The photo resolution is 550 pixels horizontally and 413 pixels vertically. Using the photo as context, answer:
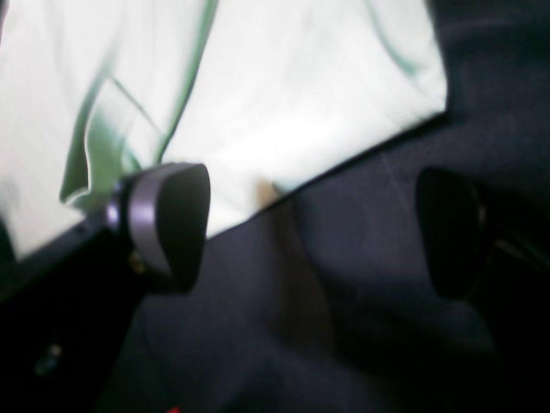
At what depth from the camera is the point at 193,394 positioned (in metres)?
0.268

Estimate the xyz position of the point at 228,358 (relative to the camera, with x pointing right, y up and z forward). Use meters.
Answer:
(-0.032, -0.106, 0.224)

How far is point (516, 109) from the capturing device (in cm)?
9.3

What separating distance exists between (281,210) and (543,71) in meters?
0.119

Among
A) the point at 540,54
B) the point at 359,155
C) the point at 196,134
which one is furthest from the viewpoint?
the point at 196,134

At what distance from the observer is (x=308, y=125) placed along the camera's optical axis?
142 mm

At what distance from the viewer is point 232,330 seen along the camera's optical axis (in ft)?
0.702

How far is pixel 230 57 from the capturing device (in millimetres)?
162

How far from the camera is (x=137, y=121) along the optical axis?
21.4 centimetres

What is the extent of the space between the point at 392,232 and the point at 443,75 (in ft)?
0.204

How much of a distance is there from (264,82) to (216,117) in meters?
0.038

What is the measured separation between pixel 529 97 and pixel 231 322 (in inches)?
7.80

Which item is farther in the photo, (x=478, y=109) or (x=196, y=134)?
(x=196, y=134)

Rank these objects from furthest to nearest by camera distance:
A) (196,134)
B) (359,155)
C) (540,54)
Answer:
(196,134)
(359,155)
(540,54)

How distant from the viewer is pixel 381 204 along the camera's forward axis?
0.128 metres

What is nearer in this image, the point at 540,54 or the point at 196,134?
the point at 540,54

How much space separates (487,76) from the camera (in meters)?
0.096

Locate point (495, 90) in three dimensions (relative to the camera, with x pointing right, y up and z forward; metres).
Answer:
(0.073, 0.038, 0.095)

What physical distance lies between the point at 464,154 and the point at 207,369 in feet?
0.761

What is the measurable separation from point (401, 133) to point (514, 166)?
0.040m

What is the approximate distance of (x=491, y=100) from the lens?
0.317 feet

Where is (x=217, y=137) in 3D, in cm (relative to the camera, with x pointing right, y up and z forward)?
(-3.1, 3.8, 18.0)

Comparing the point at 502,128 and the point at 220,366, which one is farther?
the point at 220,366
